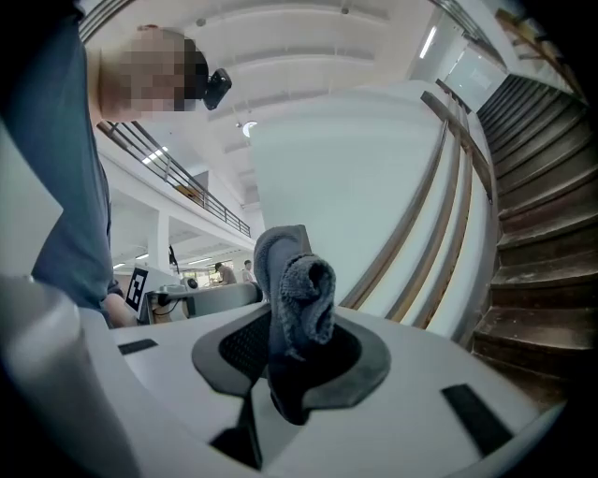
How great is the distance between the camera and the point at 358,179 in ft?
2.17

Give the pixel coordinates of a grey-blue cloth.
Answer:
(298, 281)

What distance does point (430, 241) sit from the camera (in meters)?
0.54

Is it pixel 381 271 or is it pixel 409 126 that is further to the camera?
pixel 409 126

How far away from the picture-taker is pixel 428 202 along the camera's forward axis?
0.64 metres

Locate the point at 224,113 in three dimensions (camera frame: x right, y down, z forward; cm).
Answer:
(-258.3, -431.3, 354.2)

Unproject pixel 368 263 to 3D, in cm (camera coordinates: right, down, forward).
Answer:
(29.6, 10.5, 56.6)

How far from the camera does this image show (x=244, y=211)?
22.829 ft

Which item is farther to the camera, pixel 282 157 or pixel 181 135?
pixel 181 135

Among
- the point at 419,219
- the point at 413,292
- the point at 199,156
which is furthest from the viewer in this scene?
the point at 199,156

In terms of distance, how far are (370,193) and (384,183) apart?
117 mm

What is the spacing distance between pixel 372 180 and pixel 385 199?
0.403 feet

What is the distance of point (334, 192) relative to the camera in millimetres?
643

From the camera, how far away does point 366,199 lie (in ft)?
2.08

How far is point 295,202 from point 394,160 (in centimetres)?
67.3

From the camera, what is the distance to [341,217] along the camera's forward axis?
24.23 inches

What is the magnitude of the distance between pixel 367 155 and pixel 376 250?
1.783 feet

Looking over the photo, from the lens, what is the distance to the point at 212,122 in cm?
365.6
